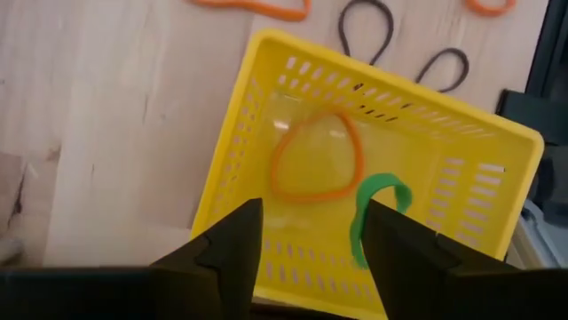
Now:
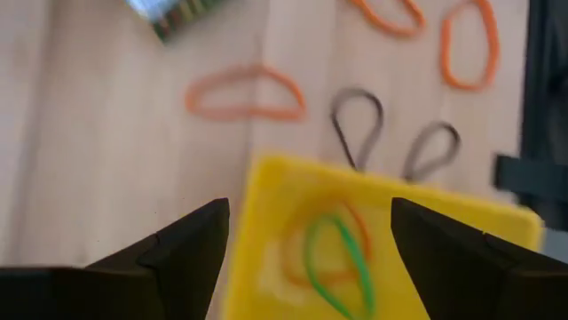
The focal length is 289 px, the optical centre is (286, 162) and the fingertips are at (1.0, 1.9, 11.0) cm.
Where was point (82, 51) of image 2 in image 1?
out of view
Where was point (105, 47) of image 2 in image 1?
out of view
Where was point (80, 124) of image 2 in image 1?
out of view
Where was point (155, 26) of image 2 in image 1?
out of view
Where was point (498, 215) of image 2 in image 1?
[504, 131]
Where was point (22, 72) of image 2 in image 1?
out of view
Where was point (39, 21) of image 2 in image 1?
out of view
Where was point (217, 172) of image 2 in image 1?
[210, 68]
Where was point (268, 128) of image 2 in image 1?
[268, 24]
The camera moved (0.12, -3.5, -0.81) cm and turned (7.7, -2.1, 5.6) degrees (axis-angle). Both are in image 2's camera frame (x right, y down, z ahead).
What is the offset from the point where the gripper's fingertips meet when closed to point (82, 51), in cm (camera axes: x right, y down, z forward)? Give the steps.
In image 1: out of view, so can't triangulate
Estimated depth ≈ 18.2 cm
Right of the camera ≈ -13.1 cm
Down from the camera ≈ -7.1 cm
From the fingertips = (right, down, depth) − fingertips = (-13.1, -7.1, 18.2) − (1.0, 1.9, 11.0) = (-14.1, -9.0, 7.2) cm
Would the fingertips close on that exact spot? no
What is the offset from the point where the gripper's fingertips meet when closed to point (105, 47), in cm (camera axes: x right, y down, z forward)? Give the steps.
In image 1: out of view, so can't triangulate
Estimated depth ≈ 18.4 cm
Right of the camera ≈ -11.7 cm
Down from the camera ≈ -7.4 cm
From the fingertips = (right, down, depth) − fingertips = (-11.7, -7.4, 18.4) − (1.0, 1.9, 11.0) = (-12.7, -9.3, 7.4) cm
Would the fingertips close on that exact spot? no
